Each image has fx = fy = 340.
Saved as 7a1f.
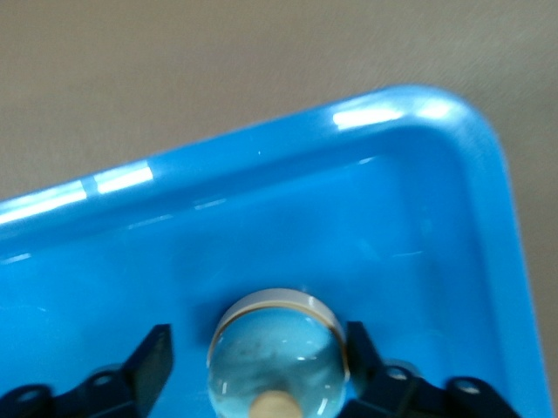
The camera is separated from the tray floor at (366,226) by 0.150 metres.
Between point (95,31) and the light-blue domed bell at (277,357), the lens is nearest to the light-blue domed bell at (277,357).
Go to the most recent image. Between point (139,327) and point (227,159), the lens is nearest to point (227,159).
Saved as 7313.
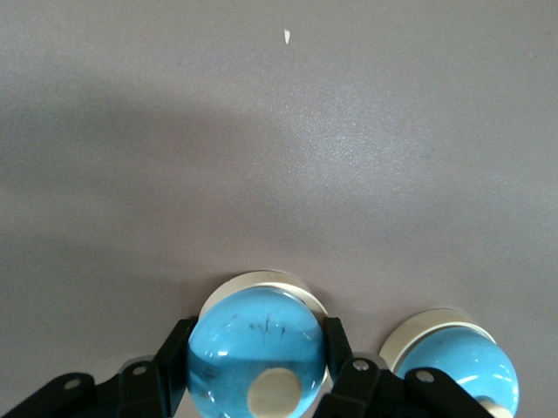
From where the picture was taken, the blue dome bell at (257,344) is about 0.120 metres away.
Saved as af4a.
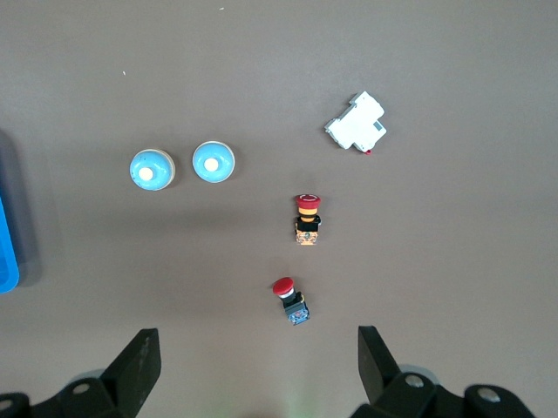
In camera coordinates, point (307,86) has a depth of 0.503 metres.
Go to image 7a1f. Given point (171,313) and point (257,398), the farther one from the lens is point (171,313).
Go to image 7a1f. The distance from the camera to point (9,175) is 0.158 metres.
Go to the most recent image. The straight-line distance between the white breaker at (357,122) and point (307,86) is 0.092 metres.
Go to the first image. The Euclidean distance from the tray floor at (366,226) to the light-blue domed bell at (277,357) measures 0.067 metres.
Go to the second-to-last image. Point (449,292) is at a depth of 0.172 metres.
